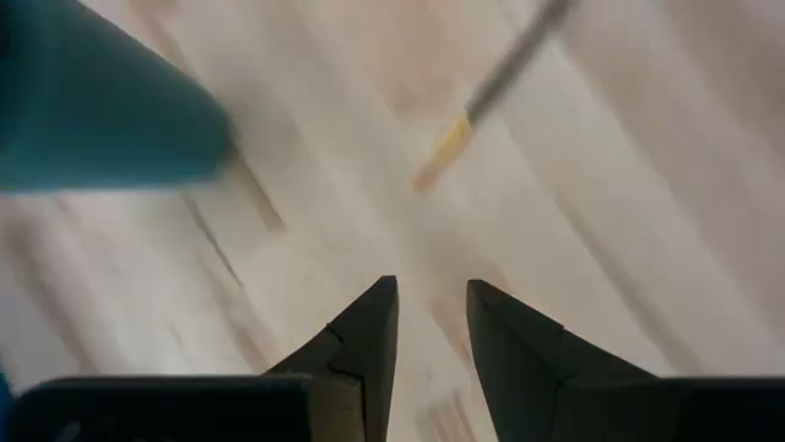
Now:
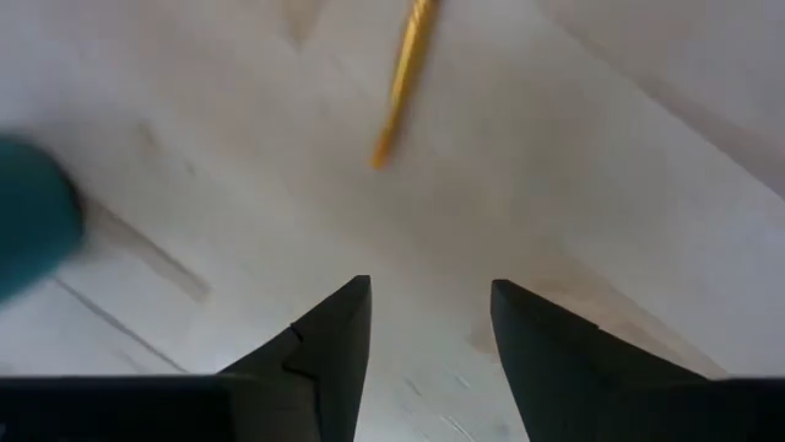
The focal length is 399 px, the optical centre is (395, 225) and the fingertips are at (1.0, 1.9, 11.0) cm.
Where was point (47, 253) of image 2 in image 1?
[188, 173]
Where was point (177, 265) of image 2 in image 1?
[270, 207]
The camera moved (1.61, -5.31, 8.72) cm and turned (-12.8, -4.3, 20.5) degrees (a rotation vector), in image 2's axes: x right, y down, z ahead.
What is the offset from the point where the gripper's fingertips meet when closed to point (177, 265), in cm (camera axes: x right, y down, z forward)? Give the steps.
In image 1: (270, 207)
Lens distortion: small
Corrected for the turn = (270, 207) rotated by (12.8, 4.3, -20.5) degrees = (285, 159)
Parallax in x = 285 - 177 = 108 px
Pixels from centre = 285 - 395 = -110 px
Depth = (focal length × move right - pixels from centre × move ahead) / parallax = (399 × 1.61 - (-110) × 8.72) / 108 = (642.39 - (-959.2)) / 108 = 1601.59 / 108 = 14.8 cm
Right of the camera = (x - centre x) × depth / focal length = (177 - 395) × 14.8 / 399 = -8.1 cm
Down from the camera = (y - centre y) × depth / focal length = (265 - 225) × 14.8 / 399 = 1.5 cm
From the fingertips = (right, down, depth) - fingertips = (-8.1, 1.5, 14.8) - (1.0, 1.9, 11.0) = (-9.1, -0.4, 3.8) cm
Between the fingers? no
